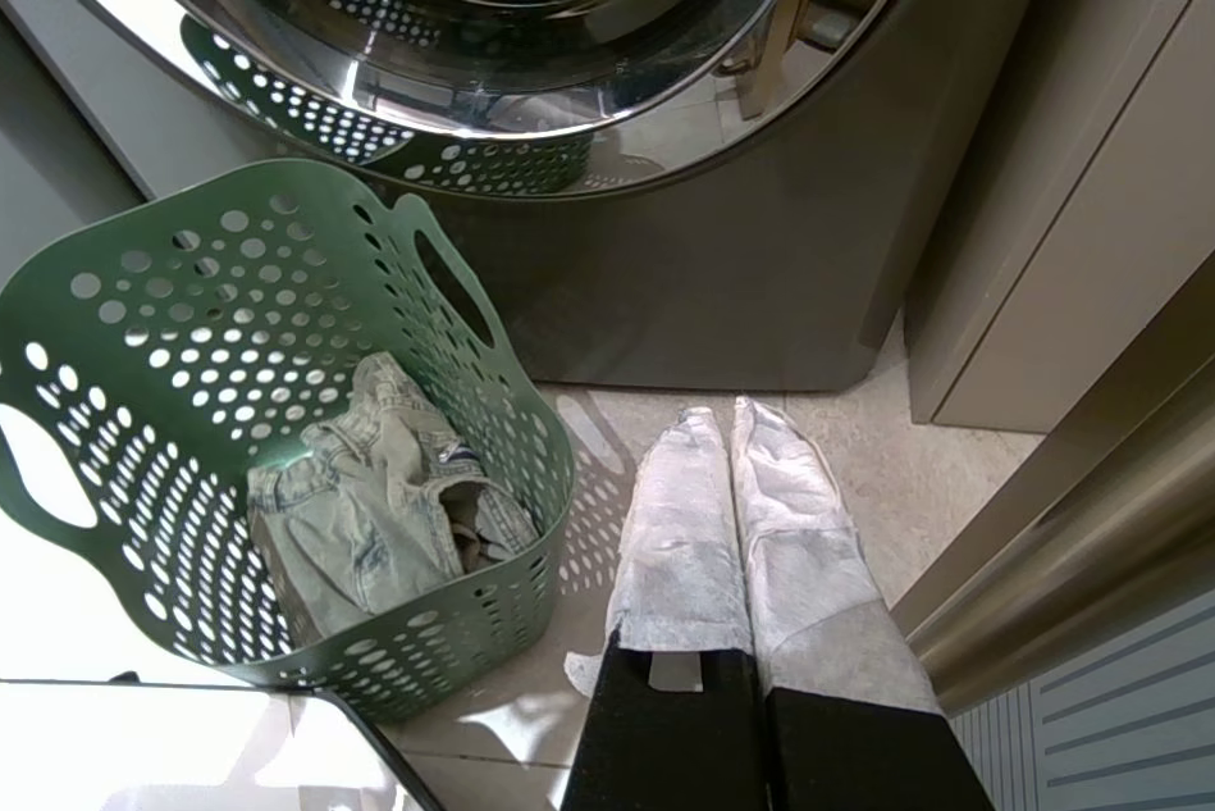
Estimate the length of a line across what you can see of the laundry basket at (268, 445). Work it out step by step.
Physical size ≈ 42.9 cm
Endpoints: (132, 211), (420, 707)
Size in the image = √((420 - 132)² + (707 - 211)²) = 574 px
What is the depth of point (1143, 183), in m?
0.556
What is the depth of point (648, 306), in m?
0.739
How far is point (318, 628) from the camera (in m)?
0.729
